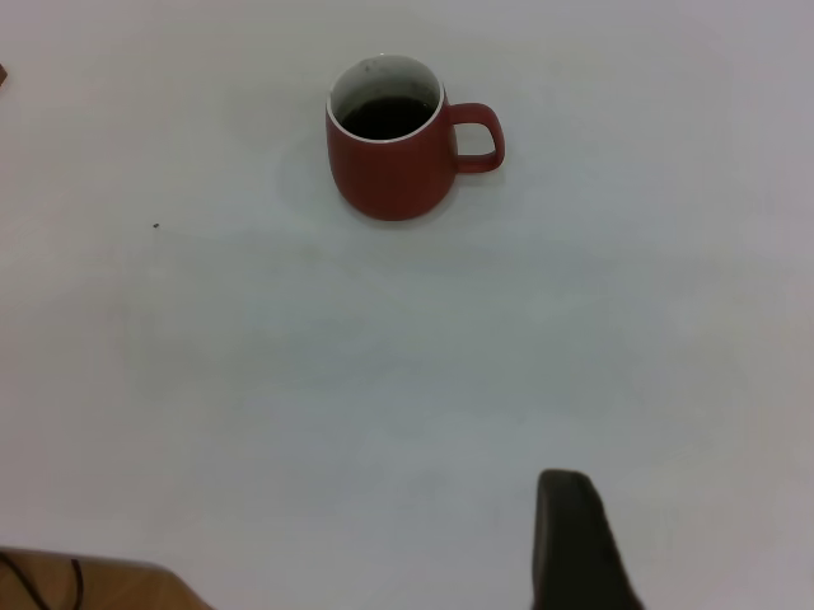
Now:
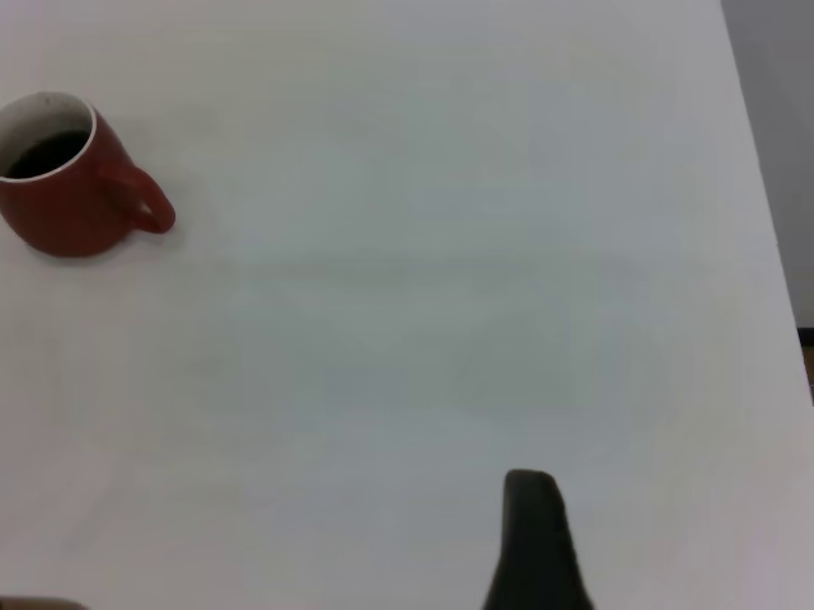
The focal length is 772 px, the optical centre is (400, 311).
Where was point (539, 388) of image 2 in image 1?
[625, 387]
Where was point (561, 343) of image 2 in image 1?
[649, 343]
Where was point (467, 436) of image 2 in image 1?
[549, 432]
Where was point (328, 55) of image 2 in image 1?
[421, 47]
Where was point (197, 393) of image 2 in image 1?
[284, 375]
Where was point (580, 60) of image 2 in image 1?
[679, 54]
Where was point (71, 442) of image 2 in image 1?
[165, 417]
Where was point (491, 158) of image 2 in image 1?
[583, 152]
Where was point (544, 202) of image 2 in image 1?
[637, 199]
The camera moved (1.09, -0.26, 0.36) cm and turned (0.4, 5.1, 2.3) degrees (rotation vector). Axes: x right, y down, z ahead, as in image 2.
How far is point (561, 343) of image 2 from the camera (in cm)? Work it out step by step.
Same point in image 1: (649, 343)
Lens distortion: small
Corrected for the turn = (649, 343) rotated by (-0.4, -5.1, -2.3) degrees = (576, 339)
Shift in x = 576 - 561 = 15 px
Pixels from centre = 576 - 400 = 176 px
Depth = (focal length · move right - pixels from centre · move ahead) / shift = (772 · 1.09 - 176 · 0.36) / 15 = (841.48 - 63.36) / 15 = 778.12 / 15 = 51.9 cm
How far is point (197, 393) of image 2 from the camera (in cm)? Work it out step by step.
Same point in image 1: (284, 375)
Lens distortion: small
Corrected for the turn = (284, 375) rotated by (-0.4, -5.1, -2.3) degrees = (215, 388)
Shift in x = 215 - 197 = 18 px
Pixels from centre = 215 - 400 = -185 px
Depth = (focal length · move right - pixels from centre · move ahead) / shift = (772 · 1.09 - (-185) · 0.36) / 18 = (841.48 - (-66.6)) / 18 = 908.08 / 18 = 50.4 cm
